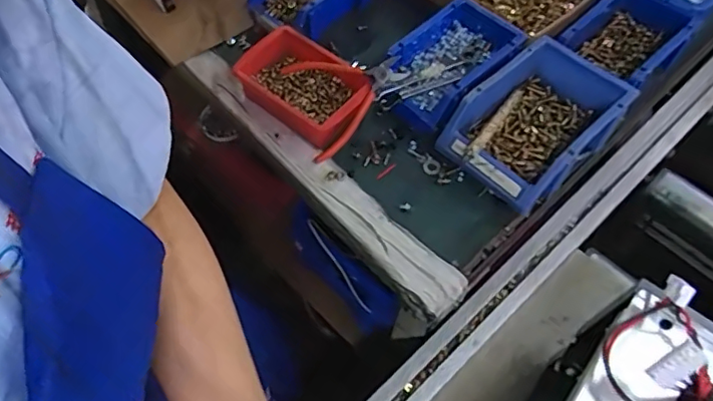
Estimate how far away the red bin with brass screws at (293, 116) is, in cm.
69.8
